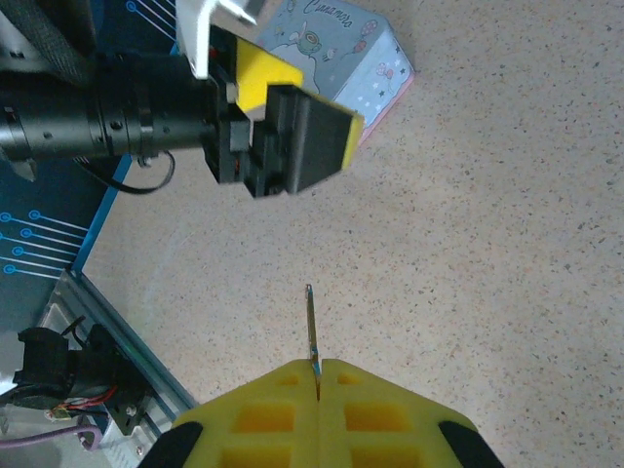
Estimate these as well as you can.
deeper object, pixel column 546, row 321 vs pixel column 194, row 36 ... pixel column 546, row 321
deeper object, pixel column 578, row 289 vs pixel column 381, row 382 ... pixel column 578, row 289
deeper object, pixel column 459, row 308 vs pixel column 335, row 288 ... pixel column 335, row 288
viewer distance to pixel column 513, row 278 (centimetres) ... 29.3
Distance (pixel column 513, row 278, pixel column 546, row 321) (centimetres) ... 3.8
pixel column 459, row 308 to pixel column 194, row 36 straight line (centimetres) ... 26.8
